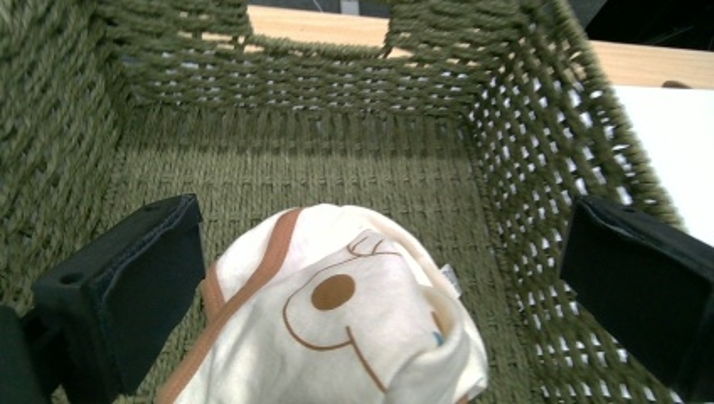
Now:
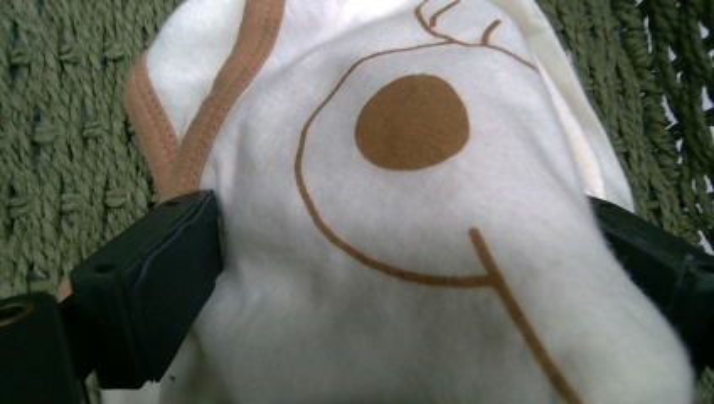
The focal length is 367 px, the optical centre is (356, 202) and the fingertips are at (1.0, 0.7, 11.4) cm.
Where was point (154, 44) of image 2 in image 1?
[223, 255]
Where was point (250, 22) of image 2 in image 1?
[269, 253]
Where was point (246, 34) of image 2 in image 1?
[267, 259]
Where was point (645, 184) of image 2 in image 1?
[508, 347]
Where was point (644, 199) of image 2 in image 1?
[507, 357]
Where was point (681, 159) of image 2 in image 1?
[526, 331]
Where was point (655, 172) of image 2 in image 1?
[514, 339]
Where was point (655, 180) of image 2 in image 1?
[513, 344]
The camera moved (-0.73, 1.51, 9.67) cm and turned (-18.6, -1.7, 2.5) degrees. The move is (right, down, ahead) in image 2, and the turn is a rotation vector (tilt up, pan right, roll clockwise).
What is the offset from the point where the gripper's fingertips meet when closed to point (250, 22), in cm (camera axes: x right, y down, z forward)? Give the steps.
Match in image 1: (269, 253)
Lens distortion: small
With the camera's turn undone = (269, 253) rotated by (18.6, 1.7, -2.5) degrees = (280, 136)
Parallax in y = 136 - 22 = 114 px
Pixels from centre = 136 - 202 = -66 px
Depth = (focal length * move down - pixels from centre * move ahead) / parallax = (367 * 1.51 - (-66) * 9.67) / 114 = (554.17 - (-638.22)) / 114 = 1192.39 / 114 = 10.5 cm
Right of the camera = (x - centre x) * depth / focal length = (250 - 356) * 10.5 / 367 = -3.0 cm
Down from the camera = (y - centre y) * depth / focal length = (22 - 202) * 10.5 / 367 = -5.1 cm
Offset = (right, down, depth) - fingertips = (-3.0, -5.1, 10.5) - (1.0, 0.7, 11.4) = (-4.0, -5.8, -0.9) cm
Between the fingers? no
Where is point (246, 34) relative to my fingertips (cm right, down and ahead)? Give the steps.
Match in image 1: (267, 259)
Lens distortion: small
With the camera's turn undone = (267, 259) rotated by (18.6, 1.7, -2.5) degrees = (278, 142)
Parallax in y = 142 - 34 = 108 px
Pixels from centre = 142 - 202 = -60 px
Depth = (focal length * move down - pixels from centre * move ahead) / parallax = (367 * 1.51 - (-60) * 9.67) / 108 = (554.17 - (-580.2)) / 108 = 1134.37 / 108 = 10.5 cm
Right of the camera = (x - centre x) * depth / focal length = (246 - 356) * 10.5 / 367 = -3.1 cm
Down from the camera = (y - centre y) * depth / focal length = (34 - 202) * 10.5 / 367 = -4.8 cm
Offset = (right, down, depth) - fingertips = (-3.1, -4.8, 10.5) - (1.0, 0.7, 11.4) = (-4.1, -5.5, -0.9) cm
Between the fingers? no
